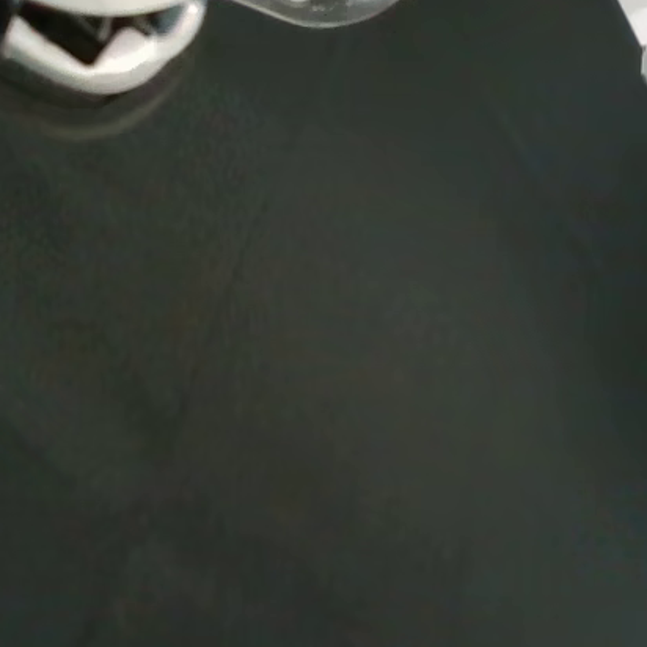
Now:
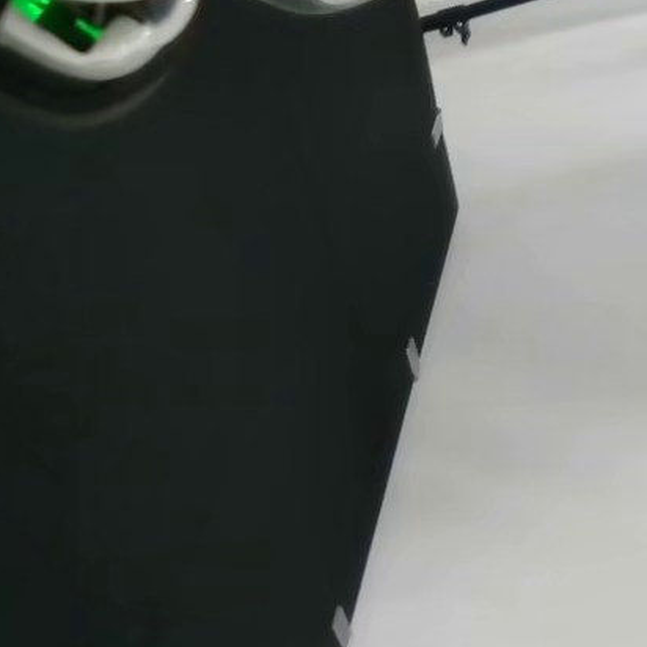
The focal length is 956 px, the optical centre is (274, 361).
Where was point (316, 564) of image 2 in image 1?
[616, 551]
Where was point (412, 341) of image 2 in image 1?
out of view
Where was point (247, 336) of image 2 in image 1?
[479, 326]
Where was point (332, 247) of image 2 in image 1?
[553, 215]
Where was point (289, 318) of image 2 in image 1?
[522, 298]
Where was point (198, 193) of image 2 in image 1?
[394, 195]
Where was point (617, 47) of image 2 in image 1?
out of view
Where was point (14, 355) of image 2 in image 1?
[244, 390]
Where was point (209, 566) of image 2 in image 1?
[493, 568]
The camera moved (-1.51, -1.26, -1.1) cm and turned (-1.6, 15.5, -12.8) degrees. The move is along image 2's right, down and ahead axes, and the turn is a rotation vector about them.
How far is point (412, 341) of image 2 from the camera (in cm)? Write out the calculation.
Match in image 1: out of view, so can't triangulate
Estimated depth ≈ 97.2 cm
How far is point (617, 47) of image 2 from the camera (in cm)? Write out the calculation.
Match in image 1: out of view, so can't triangulate
Estimated depth ≈ 120.0 cm
